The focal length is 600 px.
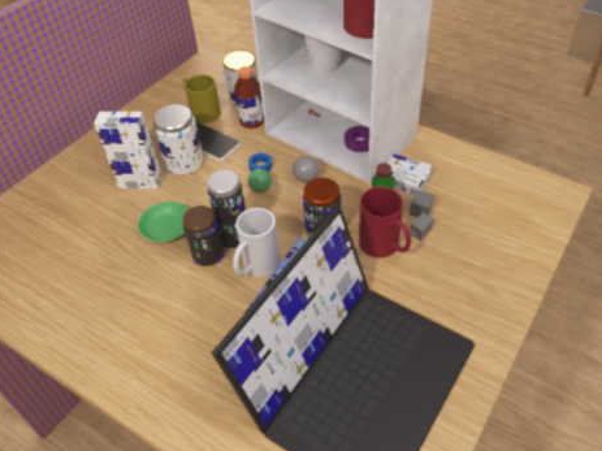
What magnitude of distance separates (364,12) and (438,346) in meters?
0.57

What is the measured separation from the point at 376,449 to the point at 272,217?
1.336 ft

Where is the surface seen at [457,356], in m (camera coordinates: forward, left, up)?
(0.958, -0.249, -0.210)

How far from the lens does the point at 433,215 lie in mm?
1176

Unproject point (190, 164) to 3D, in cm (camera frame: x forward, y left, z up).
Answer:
(126.7, 23.0, 12.7)

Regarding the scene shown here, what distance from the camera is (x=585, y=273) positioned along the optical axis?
2066 millimetres

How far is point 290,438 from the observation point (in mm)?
889

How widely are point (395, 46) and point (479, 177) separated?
35.2 cm

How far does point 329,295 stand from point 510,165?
551mm

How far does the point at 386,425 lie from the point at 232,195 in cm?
45.2

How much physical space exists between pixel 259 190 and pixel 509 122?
177.6 centimetres

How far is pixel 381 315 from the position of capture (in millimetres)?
1017

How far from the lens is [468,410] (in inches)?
35.89

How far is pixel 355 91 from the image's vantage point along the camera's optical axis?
1200 mm

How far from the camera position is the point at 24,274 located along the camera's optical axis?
1.13 metres

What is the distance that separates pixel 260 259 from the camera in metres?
1.06

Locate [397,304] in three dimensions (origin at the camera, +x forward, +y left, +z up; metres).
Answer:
(1.029, -0.165, -0.136)

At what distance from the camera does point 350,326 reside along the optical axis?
100.5 cm
